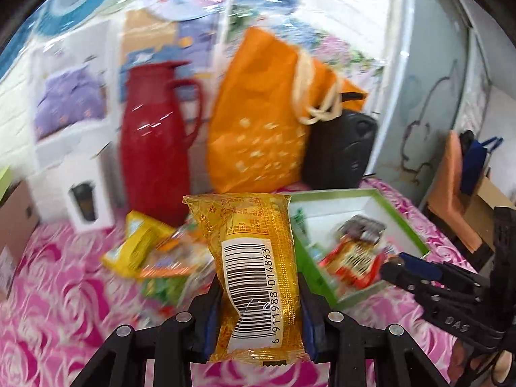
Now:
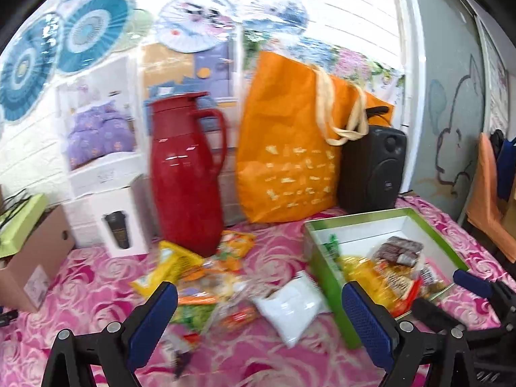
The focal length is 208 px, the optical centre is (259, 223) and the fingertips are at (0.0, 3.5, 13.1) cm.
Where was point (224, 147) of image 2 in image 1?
[198, 117]
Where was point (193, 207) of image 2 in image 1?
[161, 177]
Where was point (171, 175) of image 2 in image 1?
[141, 144]
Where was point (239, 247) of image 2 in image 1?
[208, 217]
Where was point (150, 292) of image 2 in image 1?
[120, 267]
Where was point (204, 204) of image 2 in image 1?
[173, 174]
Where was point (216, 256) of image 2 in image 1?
[186, 226]
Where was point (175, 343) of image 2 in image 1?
[152, 317]
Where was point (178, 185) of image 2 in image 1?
[148, 154]
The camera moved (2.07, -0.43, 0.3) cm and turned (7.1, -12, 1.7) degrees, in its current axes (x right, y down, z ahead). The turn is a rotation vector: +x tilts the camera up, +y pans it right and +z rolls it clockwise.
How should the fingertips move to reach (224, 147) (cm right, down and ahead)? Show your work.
In image 1: (198, 117)
Lens distortion: too large to triangulate
Estimated depth ≈ 29.9 cm
Right of the camera ≈ -5.4 cm
Down from the camera ≈ -11.7 cm
Offset = (right, down, depth) - fingertips = (-5.4, -11.7, 29.9) - (0.0, 3.5, 13.1) = (-5.4, -15.2, 16.8) cm
Between the fingers? no
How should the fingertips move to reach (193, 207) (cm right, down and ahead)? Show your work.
In image 1: (161, 177)
Lens distortion: too large to triangulate
Estimated depth ≈ 34.6 cm
Right of the camera ≈ -11.5 cm
Down from the camera ≈ -2.8 cm
Offset = (right, down, depth) - fingertips = (-11.5, -2.8, 34.6) - (0.0, 3.5, 13.1) = (-11.5, -6.3, 21.5) cm
Between the fingers? no
